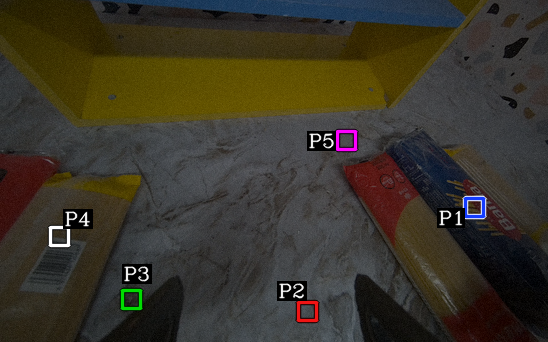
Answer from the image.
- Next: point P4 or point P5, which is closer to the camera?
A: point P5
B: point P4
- B
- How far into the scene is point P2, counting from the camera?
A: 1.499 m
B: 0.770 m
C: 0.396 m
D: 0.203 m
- D
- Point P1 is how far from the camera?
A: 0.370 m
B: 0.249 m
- B
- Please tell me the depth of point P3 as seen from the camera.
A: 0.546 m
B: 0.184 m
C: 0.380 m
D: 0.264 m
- B
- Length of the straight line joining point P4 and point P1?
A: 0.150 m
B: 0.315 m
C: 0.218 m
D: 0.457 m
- D
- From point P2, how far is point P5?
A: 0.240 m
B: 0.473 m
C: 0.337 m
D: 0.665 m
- A
